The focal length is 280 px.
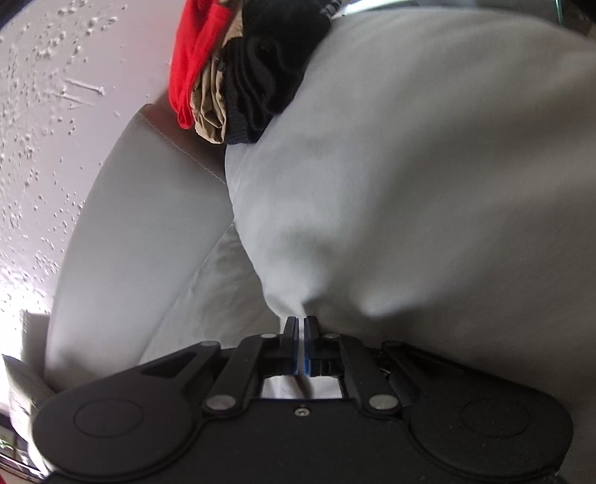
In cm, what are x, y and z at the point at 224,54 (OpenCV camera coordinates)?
(-7.4, -18.7, 19.6)

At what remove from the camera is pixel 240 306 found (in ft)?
0.913

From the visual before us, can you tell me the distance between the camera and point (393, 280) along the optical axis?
0.327ft

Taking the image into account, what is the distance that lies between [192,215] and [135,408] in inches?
14.18

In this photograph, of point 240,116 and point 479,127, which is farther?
point 240,116

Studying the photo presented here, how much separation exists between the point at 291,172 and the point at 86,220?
0.417m

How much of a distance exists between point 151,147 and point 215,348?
368mm

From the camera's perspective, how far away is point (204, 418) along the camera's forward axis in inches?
2.01

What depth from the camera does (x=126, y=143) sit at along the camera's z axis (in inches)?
12.91

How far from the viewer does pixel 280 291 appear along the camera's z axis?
176 mm

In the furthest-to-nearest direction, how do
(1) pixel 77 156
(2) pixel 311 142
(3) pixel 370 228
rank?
(1) pixel 77 156 > (2) pixel 311 142 > (3) pixel 370 228

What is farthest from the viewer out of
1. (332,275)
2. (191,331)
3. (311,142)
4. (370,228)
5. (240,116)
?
(191,331)

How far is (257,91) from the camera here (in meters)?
0.206

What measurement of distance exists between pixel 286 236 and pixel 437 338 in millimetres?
108

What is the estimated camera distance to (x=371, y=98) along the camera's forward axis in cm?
11.6

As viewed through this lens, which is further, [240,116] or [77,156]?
[77,156]

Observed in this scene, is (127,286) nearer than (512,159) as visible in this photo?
No

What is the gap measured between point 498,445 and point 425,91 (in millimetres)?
115

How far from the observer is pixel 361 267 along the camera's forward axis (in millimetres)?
113

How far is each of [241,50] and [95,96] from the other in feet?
1.223

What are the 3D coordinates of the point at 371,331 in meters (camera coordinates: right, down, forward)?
(0.027, 0.030, 0.110)

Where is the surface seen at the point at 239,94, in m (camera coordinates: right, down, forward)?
(-0.059, -0.148, 0.214)

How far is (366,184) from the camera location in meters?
0.110
